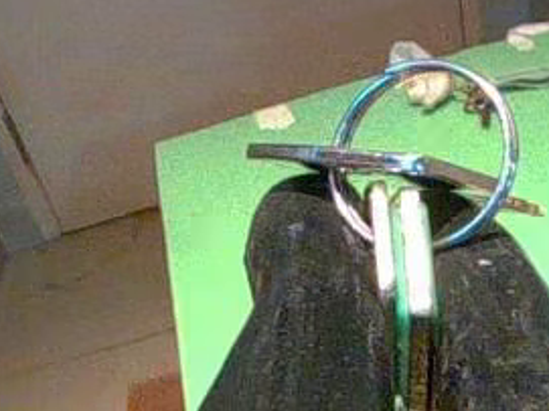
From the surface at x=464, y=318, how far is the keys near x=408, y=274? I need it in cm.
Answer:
0.8 cm
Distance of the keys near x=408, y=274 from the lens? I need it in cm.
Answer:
7.6 cm
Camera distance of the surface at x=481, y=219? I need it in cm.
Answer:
8.5 cm
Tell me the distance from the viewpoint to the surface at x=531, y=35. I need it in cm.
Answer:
77.5 cm
